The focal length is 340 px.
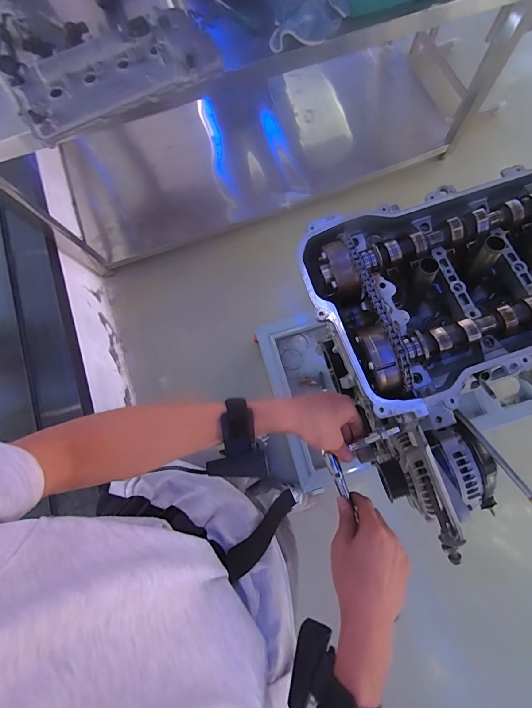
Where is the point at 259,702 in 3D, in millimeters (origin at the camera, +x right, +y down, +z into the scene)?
(-2, 298, 334)

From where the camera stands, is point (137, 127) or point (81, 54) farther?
point (137, 127)

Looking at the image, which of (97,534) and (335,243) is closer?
(97,534)

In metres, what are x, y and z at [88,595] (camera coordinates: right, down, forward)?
(-0.116, 0.159, 0.261)

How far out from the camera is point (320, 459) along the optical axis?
3.960ft

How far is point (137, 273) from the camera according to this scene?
1.58 m

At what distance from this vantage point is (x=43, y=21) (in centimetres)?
84.8

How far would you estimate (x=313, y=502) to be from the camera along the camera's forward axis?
129.8cm

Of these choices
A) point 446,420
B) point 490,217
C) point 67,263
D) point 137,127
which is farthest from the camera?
point 137,127

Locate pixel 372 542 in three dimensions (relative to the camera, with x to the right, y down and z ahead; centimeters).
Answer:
(11.9, 20.2, 38.9)

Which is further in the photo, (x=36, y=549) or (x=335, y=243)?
(x=335, y=243)

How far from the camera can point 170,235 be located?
58.48 inches

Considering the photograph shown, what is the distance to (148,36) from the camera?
0.78m

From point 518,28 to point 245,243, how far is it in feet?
4.08

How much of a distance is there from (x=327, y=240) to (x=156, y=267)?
4.278ft

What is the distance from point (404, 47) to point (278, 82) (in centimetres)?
65.4

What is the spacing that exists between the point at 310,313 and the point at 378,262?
2.740 ft

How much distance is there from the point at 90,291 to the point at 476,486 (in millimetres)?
1423

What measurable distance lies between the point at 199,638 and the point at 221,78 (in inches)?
42.10

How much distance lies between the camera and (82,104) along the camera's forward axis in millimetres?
803

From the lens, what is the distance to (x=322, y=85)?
137.0cm

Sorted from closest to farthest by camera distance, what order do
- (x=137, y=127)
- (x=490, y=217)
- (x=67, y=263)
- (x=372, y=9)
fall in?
(x=490, y=217)
(x=372, y=9)
(x=67, y=263)
(x=137, y=127)

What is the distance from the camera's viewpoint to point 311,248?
1.499 feet
